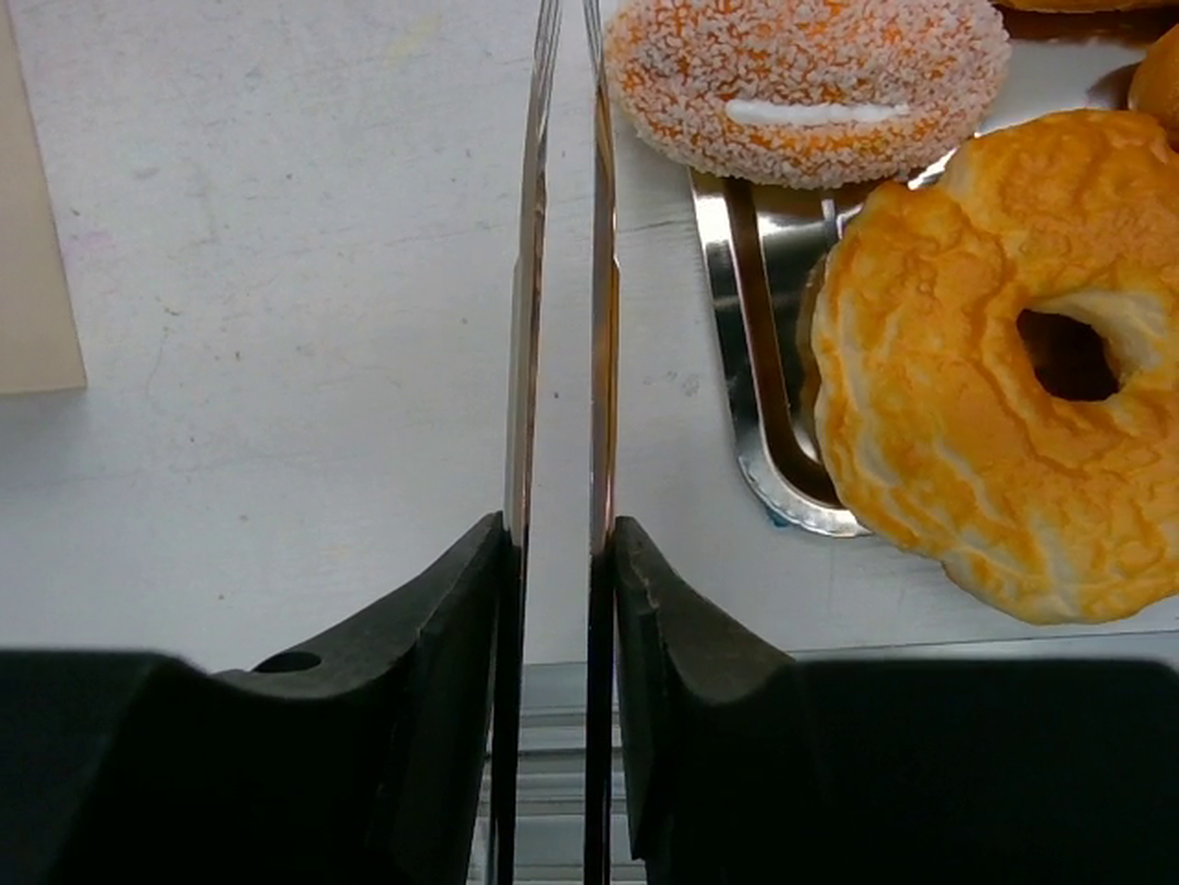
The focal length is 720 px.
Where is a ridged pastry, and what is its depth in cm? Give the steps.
Position in the image: (1041, 496)
Edge pixels: (995, 133), (995, 605)
Apparent span = 605 - 133 = 472 px
Real span: about 13.1 cm
Distance = focal length * real span / apparent span = 720 * 13.1 / 472 = 20.0 cm
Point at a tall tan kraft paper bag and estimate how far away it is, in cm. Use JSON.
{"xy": [39, 332], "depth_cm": 28.0}
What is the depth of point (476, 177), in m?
0.256
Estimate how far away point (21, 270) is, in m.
0.274
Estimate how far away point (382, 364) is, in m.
0.274
